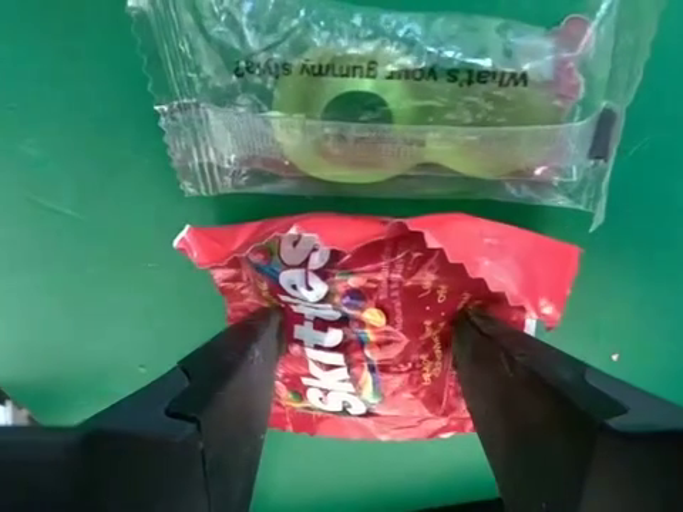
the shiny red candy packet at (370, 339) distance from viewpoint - 4.0in
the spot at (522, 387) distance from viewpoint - 3.0in
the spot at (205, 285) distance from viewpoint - 4.5in
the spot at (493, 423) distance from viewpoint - 3.4in
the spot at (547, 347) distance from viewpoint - 3.2in
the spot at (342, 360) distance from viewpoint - 4.2in
